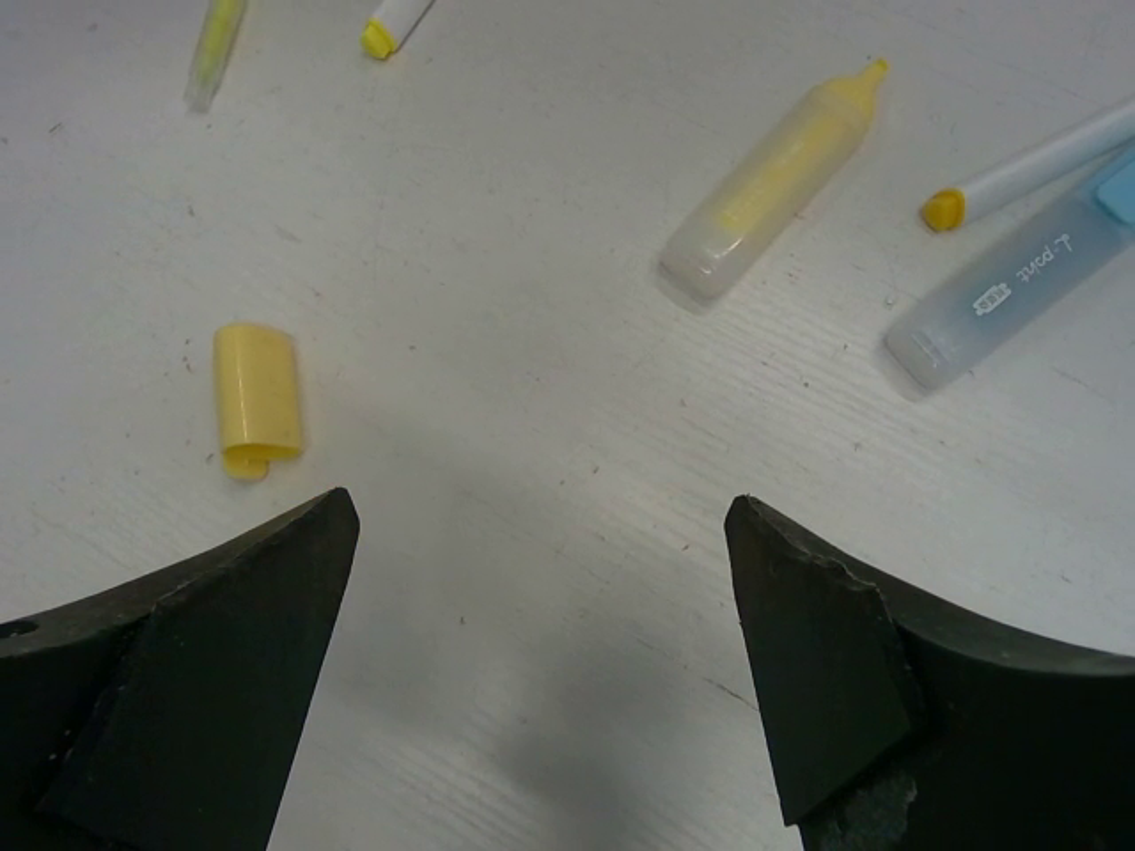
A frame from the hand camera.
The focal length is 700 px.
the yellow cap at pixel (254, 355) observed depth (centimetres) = 20.6
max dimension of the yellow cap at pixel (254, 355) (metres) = 0.045
